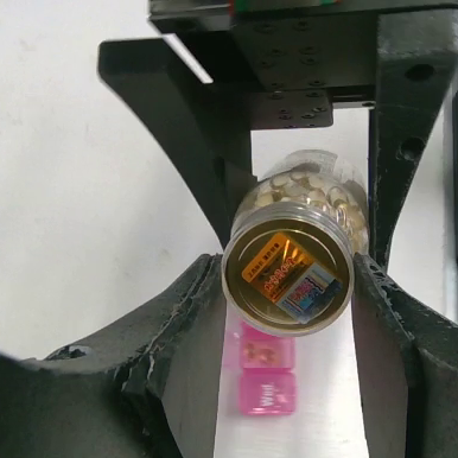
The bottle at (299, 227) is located 2.1 centimetres from the end effector's fingertips.
